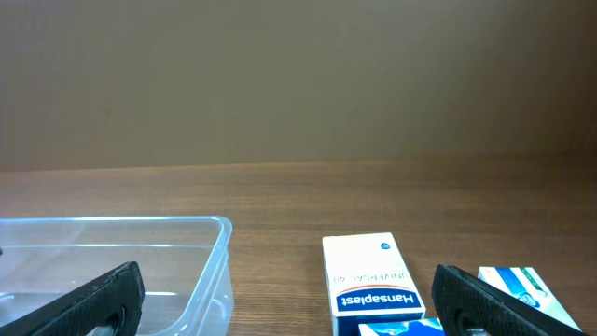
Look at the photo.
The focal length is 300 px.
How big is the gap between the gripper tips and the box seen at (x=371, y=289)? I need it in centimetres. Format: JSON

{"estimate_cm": 21.3}

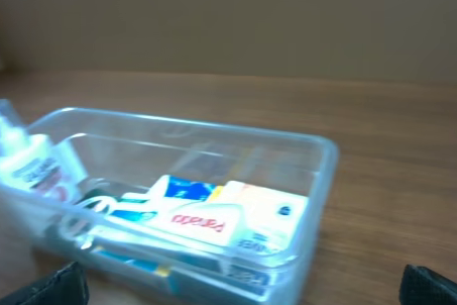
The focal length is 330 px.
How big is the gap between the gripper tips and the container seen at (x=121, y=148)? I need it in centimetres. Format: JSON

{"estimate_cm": 33.3}

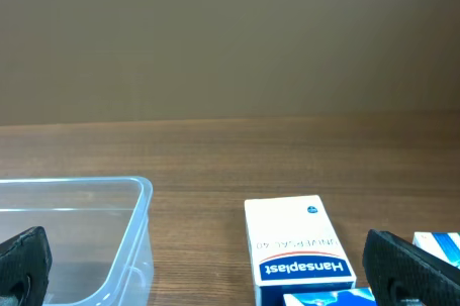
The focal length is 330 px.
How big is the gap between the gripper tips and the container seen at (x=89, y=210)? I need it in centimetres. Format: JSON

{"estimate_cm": 24.4}

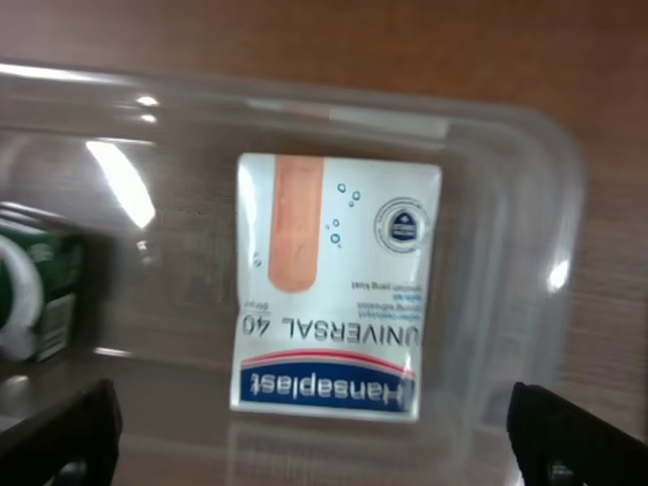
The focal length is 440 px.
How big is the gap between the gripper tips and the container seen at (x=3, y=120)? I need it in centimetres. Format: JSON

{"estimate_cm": 23.4}

